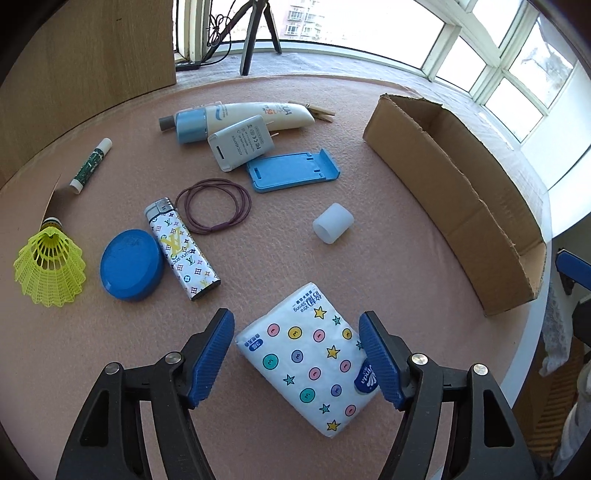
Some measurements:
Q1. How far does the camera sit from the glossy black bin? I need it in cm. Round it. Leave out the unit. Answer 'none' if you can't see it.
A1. none

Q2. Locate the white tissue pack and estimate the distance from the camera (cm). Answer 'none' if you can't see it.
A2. x=308, y=366, 10 cm

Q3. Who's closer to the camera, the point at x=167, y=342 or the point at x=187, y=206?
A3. point at x=167, y=342

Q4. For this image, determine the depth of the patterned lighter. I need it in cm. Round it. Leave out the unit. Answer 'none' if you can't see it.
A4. 13

